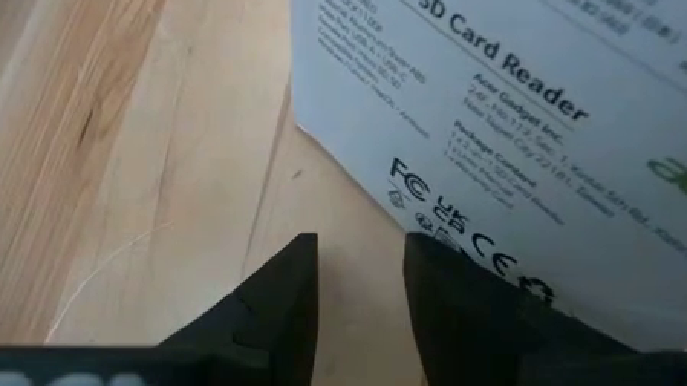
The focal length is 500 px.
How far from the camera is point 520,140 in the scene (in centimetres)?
6.5

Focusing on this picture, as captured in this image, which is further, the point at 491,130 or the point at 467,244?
the point at 467,244

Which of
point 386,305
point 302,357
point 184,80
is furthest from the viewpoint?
point 184,80

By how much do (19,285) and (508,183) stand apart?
4.76 inches

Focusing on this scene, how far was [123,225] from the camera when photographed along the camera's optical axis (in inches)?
4.99

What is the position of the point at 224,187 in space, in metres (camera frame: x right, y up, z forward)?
(-0.031, 0.001, 0.128)

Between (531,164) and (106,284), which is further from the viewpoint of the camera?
(106,284)

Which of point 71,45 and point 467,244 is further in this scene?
point 71,45

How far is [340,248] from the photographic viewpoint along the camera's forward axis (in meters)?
0.12

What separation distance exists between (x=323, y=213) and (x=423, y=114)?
2.01 inches

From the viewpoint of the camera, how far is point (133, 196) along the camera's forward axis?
0.13 meters

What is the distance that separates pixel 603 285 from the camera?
69 millimetres

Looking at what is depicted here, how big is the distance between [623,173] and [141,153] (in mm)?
116

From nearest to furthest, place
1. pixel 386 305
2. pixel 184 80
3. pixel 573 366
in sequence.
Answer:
pixel 573 366
pixel 386 305
pixel 184 80

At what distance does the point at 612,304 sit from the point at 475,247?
0.083 ft

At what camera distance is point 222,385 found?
0.122 ft

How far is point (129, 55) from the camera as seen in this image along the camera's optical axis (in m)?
0.14

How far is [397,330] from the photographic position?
11.3 cm

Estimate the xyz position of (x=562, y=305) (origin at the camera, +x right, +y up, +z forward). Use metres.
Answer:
(0.034, -0.018, 0.080)

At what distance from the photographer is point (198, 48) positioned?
143 mm

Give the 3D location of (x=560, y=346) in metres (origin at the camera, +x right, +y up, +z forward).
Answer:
(0.026, -0.019, 0.062)

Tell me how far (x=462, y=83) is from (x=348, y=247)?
62mm
